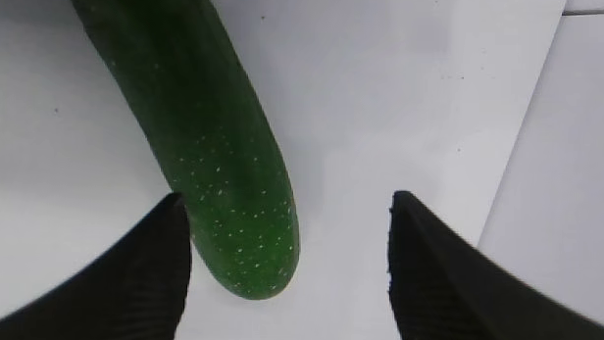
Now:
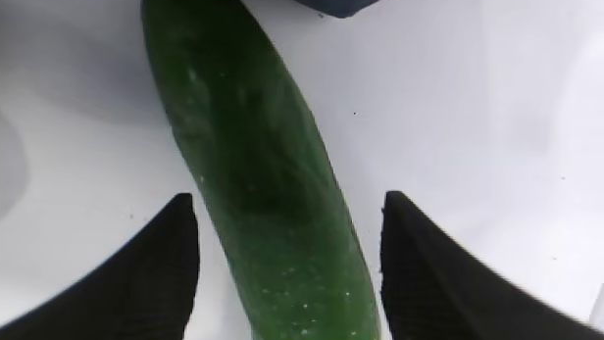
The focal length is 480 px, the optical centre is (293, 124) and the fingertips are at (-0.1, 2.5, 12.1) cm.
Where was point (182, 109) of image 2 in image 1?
out of view
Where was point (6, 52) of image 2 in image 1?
out of view
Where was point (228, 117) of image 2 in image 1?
[130, 3]
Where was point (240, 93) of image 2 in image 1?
out of view
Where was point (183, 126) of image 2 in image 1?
[91, 17]
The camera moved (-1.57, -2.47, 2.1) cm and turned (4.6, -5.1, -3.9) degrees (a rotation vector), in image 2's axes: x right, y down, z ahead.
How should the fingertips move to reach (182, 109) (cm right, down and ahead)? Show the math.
Same point in image 1: out of view, so can't triangulate
Depth by eye ~ 13.1 cm
Right of the camera = (x - centre x) * depth / focal length = (182 - 293) * 13.1 / 480 = -3.0 cm
Down from the camera = (y - centre y) * depth / focal length = (109 - 124) * 13.1 / 480 = -0.4 cm
From the fingertips = (right, down, depth) - fingertips = (-3.0, -0.4, 13.1) - (-0.1, 2.5, 12.1) = (-2.9, -2.9, 1.0) cm
Would the fingertips close on that exact spot? no
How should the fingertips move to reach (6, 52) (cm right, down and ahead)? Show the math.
Same point in image 1: out of view, so can't triangulate
Depth by eye ~ 13.6 cm
Right of the camera = (x - centre x) * depth / focal length = (6 - 293) * 13.6 / 480 = -8.1 cm
Down from the camera = (y - centre y) * depth / focal length = (52 - 124) * 13.6 / 480 = -2.0 cm
From the fingertips = (right, down, depth) - fingertips = (-8.1, -2.0, 13.6) - (-0.1, 2.5, 12.1) = (-8.0, -4.5, 1.5) cm
Would the fingertips close on that exact spot? no
